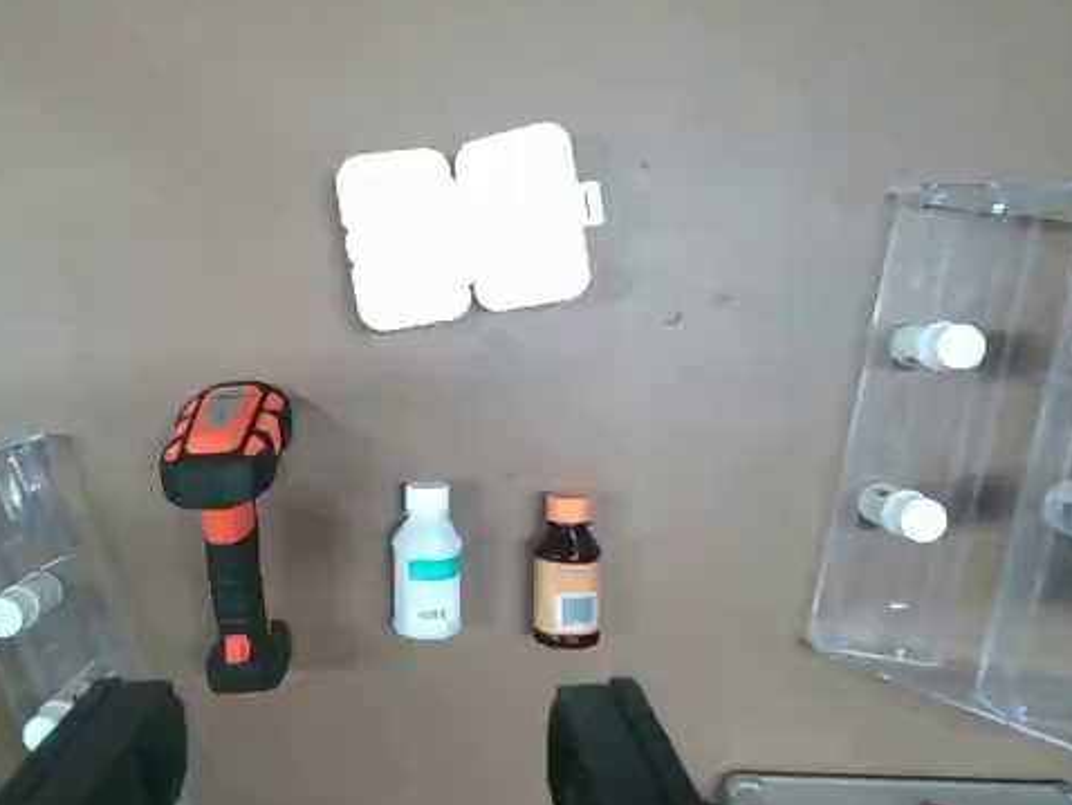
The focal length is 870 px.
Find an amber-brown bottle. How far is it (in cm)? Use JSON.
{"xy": [568, 575], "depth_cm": 55.6}
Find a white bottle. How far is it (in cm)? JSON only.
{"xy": [422, 561], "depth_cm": 55.8}
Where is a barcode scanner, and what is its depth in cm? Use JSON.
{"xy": [227, 532], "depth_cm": 50.5}
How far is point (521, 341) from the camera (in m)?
0.578
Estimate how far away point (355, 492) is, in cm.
59.7
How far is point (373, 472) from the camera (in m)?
0.595
